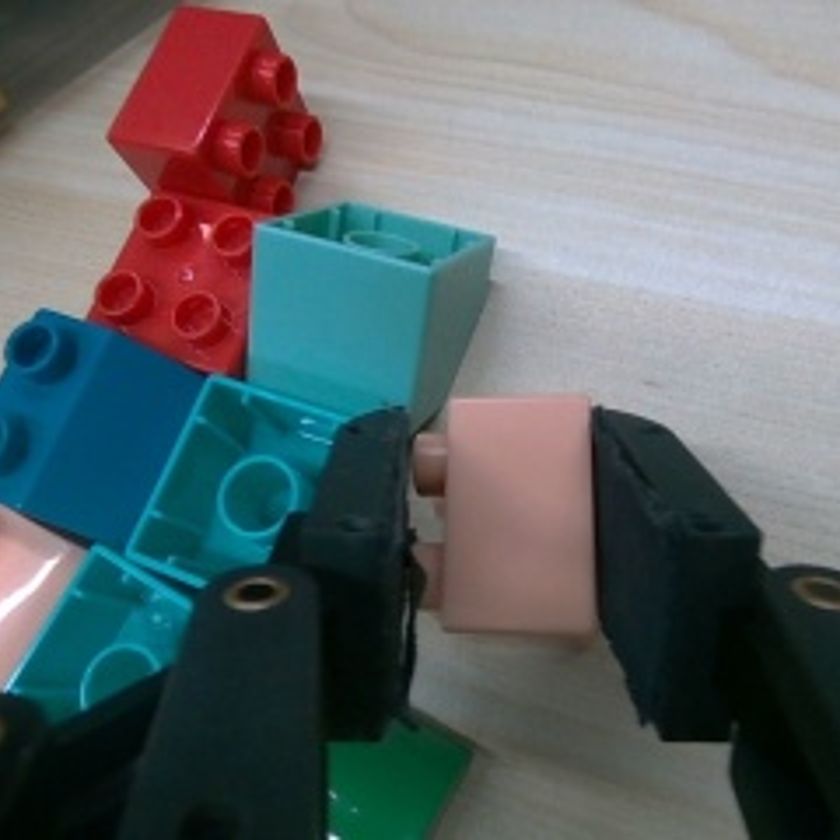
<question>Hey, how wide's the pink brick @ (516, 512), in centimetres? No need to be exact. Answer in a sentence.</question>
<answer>A gripper closing on the pink brick @ (516, 512) needs an opening of about 2 centimetres.</answer>
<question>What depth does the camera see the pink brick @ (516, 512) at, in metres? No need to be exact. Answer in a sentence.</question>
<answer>From where the picture was taken, the pink brick @ (516, 512) is about 0.10 metres away.</answer>
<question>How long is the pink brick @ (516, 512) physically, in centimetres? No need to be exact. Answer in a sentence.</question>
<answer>At its longest, the pink brick @ (516, 512) measures roughly 3 centimetres.</answer>
